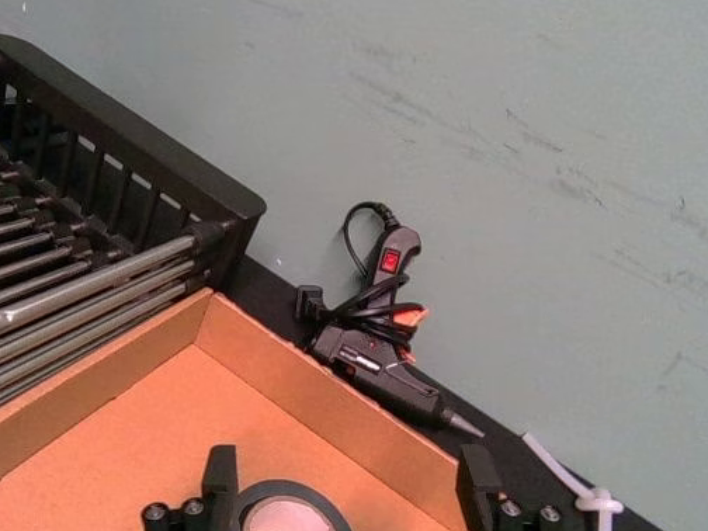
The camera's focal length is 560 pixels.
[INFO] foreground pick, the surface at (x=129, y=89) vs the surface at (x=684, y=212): the surface at (x=684, y=212)
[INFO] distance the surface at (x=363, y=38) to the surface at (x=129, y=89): 0.20 meters
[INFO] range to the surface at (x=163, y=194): 0.33 meters
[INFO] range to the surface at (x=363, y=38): 0.35 meters
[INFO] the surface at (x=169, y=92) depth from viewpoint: 0.42 meters
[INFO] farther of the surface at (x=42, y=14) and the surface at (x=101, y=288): the surface at (x=42, y=14)
